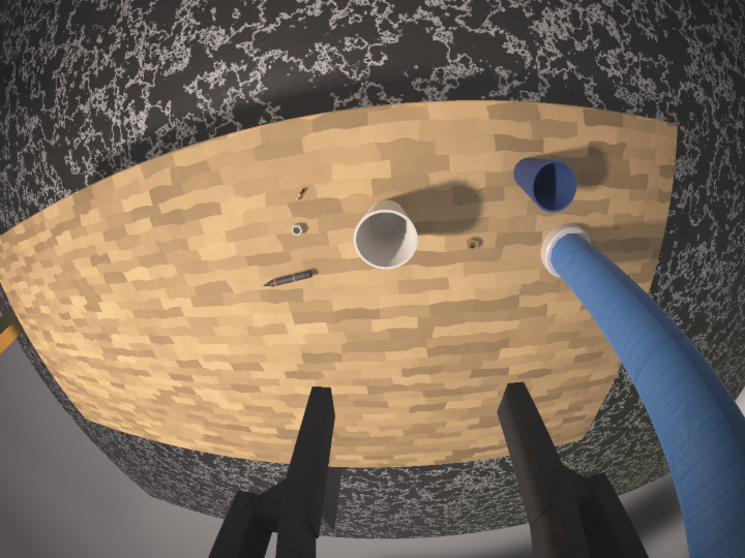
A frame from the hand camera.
1. Lining up with the cup located at (547, 182) — what's the left/right and up/down move for the gripper? Don't use digits.
twenty-two centimetres right, four centimetres up
2. How far left or right of the fingertips is the marker located at (289, 278)? Don't use digits.
sixteen centimetres left
3. What's the straight-line gap from fingertip to the nut located at (297, 233)? Don't use digits.
thirty-nine centimetres
4. Am I to the right of the cup located at (385, 236), meaning I should slide left? (yes/no)
yes
5. Tell me whether the jaws would still fall short of the cup located at (385, 236) once pushed 80 centimetres along their axis. (yes/no)
no
6. How far does the nut located at (472, 247) sit from the gripper fingertips? Don't use digits.
thirty-eight centimetres
